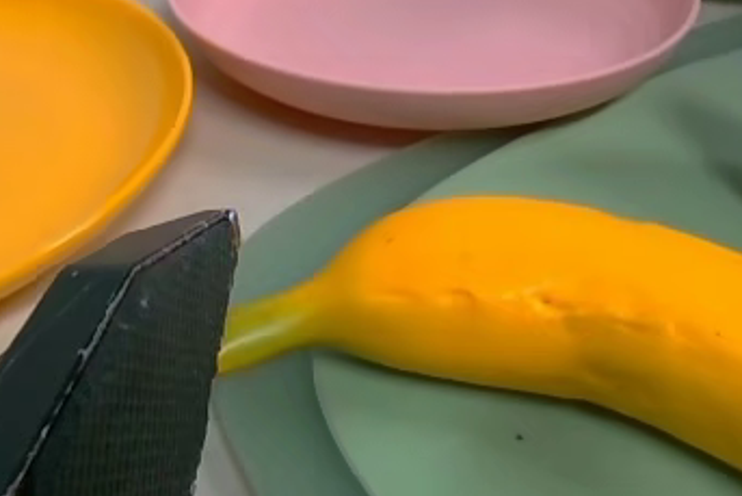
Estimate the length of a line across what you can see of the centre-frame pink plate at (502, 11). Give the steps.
Real size: about 18.0 cm
Edges: (174, 11), (697, 11)
Apparent size = 697 - 174 = 523 px
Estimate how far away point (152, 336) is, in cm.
7.6
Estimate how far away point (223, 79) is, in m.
0.289
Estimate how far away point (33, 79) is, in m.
0.277
